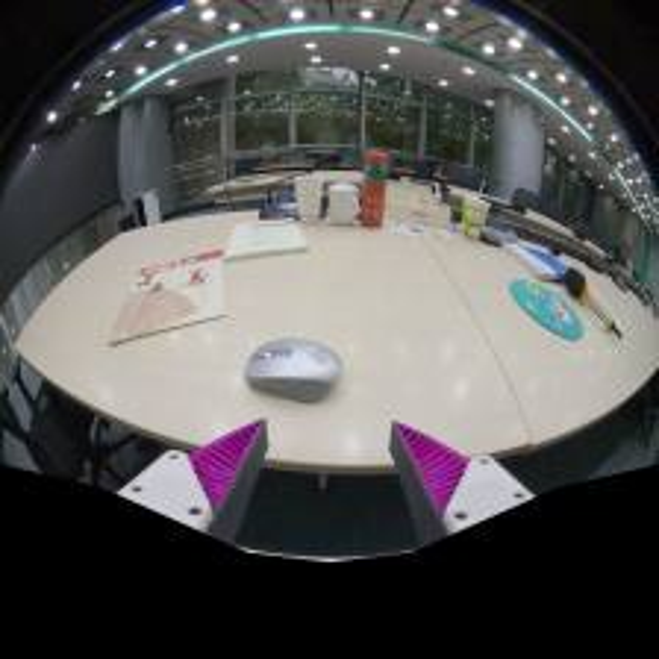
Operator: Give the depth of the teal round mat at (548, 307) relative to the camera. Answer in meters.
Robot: 0.402 m
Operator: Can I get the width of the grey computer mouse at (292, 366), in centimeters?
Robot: 5.9 cm
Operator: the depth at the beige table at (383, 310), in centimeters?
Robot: 36.9 cm
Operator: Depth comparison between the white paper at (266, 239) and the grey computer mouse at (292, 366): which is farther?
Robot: the white paper
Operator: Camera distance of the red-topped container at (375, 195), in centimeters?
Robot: 62.6 cm
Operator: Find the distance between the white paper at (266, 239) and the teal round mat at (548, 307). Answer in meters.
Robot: 0.667 m
